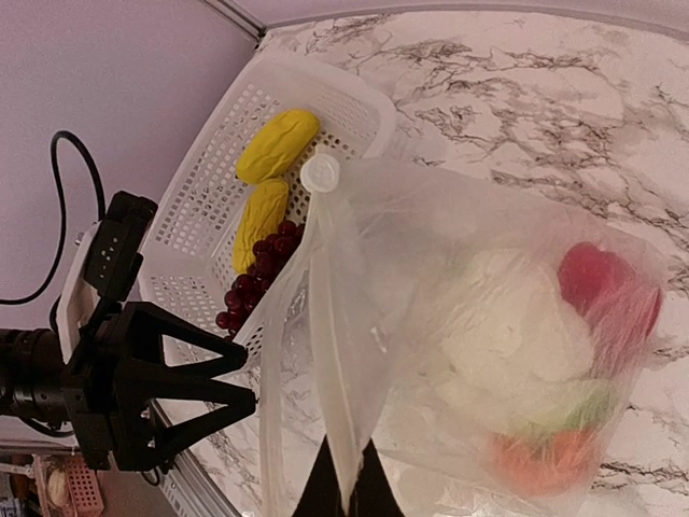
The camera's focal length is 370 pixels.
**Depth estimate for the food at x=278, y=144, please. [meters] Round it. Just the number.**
0.43

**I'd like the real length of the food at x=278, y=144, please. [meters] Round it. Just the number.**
0.11

